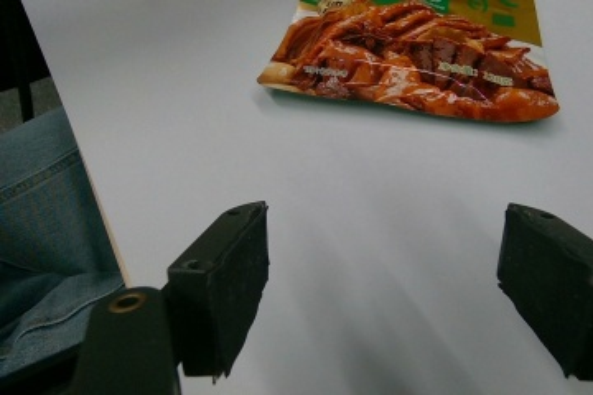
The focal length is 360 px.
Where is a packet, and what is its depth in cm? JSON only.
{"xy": [432, 56], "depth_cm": 20.8}
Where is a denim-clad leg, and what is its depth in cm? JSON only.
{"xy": [60, 269], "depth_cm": 32.4}
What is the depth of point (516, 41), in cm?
22.1
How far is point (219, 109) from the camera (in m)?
0.21
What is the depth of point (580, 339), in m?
0.07
